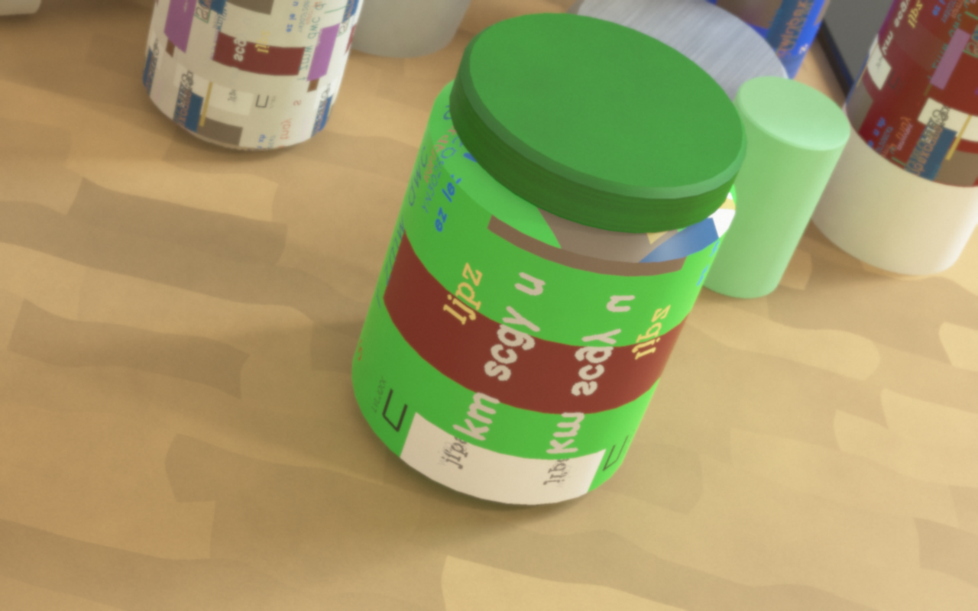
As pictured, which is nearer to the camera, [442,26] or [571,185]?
[571,185]

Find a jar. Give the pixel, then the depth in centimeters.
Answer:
(546, 256), 50.0 centimeters

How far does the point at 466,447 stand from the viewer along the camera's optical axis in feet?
1.786

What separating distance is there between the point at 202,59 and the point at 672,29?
0.180 m

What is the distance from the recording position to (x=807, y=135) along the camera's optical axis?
631 mm

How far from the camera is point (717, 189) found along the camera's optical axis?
506 millimetres

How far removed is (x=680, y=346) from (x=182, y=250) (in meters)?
0.159

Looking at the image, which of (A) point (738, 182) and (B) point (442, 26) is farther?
(B) point (442, 26)

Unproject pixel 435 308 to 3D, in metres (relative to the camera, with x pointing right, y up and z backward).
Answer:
(-0.014, -0.001, -0.527)

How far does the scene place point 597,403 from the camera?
537 millimetres

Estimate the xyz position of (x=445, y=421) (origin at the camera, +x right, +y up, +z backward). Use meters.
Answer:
(-0.012, -0.031, -0.542)

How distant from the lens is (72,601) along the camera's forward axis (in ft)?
1.632

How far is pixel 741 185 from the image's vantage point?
0.640 meters

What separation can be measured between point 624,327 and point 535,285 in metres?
0.028

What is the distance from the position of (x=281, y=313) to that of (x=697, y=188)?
0.504ft

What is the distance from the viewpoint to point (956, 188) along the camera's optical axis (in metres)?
0.679

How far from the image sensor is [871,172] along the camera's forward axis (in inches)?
26.97

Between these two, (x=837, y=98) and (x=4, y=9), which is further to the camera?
(x=837, y=98)
